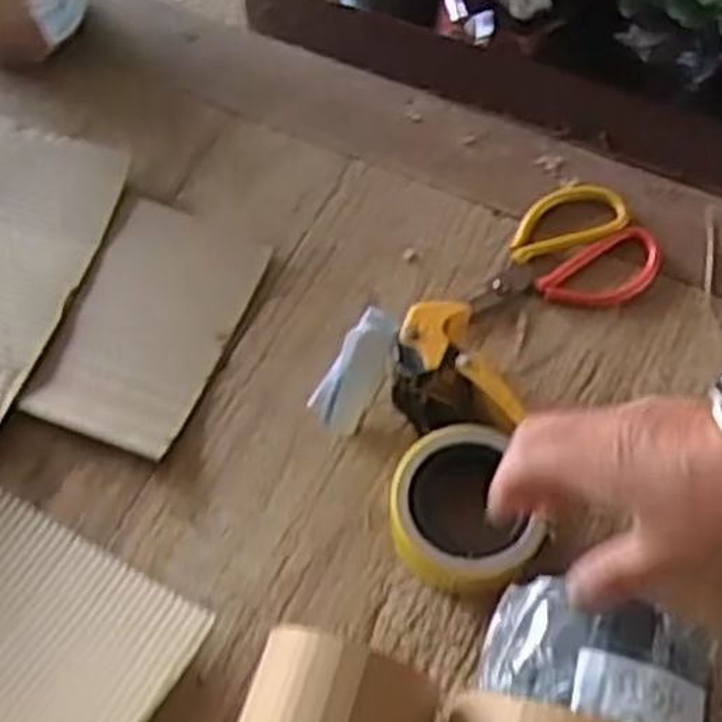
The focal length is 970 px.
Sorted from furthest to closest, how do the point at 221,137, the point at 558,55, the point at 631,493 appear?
1. the point at 558,55
2. the point at 221,137
3. the point at 631,493

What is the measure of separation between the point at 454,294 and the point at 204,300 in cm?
18.1

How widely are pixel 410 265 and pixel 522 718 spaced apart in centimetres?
35.6

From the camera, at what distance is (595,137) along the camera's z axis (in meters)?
1.05

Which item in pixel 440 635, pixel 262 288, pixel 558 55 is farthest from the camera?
pixel 558 55

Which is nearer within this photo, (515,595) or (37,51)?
(515,595)

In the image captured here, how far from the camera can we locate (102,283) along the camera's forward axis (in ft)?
2.30

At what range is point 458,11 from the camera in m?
1.01

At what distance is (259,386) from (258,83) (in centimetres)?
27.6

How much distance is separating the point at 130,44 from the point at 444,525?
0.46 m

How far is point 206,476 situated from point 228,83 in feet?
1.11

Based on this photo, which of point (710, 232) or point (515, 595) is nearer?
point (515, 595)

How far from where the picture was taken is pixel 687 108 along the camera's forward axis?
1.01 metres

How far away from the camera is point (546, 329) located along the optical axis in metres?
0.68

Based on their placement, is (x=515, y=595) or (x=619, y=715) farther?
(x=515, y=595)

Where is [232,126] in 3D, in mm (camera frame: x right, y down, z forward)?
(-103, -189, 782)

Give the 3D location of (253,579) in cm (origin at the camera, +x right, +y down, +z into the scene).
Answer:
(-6.6, 13.6, 59.8)

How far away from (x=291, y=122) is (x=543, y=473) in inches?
17.26

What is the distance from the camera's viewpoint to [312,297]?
2.299 ft

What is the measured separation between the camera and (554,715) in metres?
0.45

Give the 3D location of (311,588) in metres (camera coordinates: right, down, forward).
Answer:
(-0.031, 0.140, 0.596)

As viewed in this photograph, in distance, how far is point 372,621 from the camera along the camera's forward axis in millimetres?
587

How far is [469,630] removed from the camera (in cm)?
58.4
